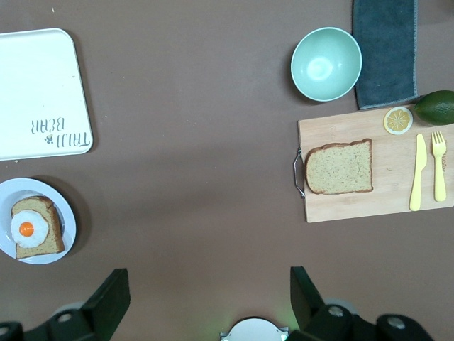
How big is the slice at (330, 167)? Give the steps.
True size ≈ 14.0 cm
Edge pixels: (305, 169), (371, 165)
Size in pixels = √((371 - 305)² + (169 - 165)²) = 66 px
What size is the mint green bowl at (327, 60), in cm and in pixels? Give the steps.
True size ≈ 13.3 cm
Edge pixels: (302, 39), (350, 88)
Size in pixels = √((350 - 302)² + (88 - 39)²) = 69 px
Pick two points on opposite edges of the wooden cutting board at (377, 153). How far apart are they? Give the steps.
True size ≈ 23.7 cm
Edge pixels: (373, 109), (384, 214)
Size in pixels = √((384 - 373)² + (214 - 109)²) = 106 px
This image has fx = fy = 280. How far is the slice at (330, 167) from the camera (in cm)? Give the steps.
Distance from the camera = focal length · true size / size in pixels = 280 · 14.0 / 66 = 59.4 cm
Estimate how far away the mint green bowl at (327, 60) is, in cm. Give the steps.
Distance from the camera = focal length · true size / size in pixels = 280 · 13.3 / 69 = 54.0 cm
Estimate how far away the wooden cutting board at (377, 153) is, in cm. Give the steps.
Distance from the camera = focal length · true size / size in pixels = 280 · 23.7 / 106 = 62.6 cm
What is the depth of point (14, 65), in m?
0.596
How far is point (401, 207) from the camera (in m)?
0.616
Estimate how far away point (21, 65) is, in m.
0.595
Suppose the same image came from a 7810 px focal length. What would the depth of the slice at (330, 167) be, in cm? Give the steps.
Distance from the camera = focal length · true size / size in pixels = 7810 · 14.0 / 66 = 1656.7 cm
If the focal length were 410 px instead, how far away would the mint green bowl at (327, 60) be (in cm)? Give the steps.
Distance from the camera = focal length · true size / size in pixels = 410 · 13.3 / 69 = 79.0 cm
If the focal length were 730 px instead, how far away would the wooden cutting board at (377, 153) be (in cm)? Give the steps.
Distance from the camera = focal length · true size / size in pixels = 730 · 23.7 / 106 = 163.2 cm
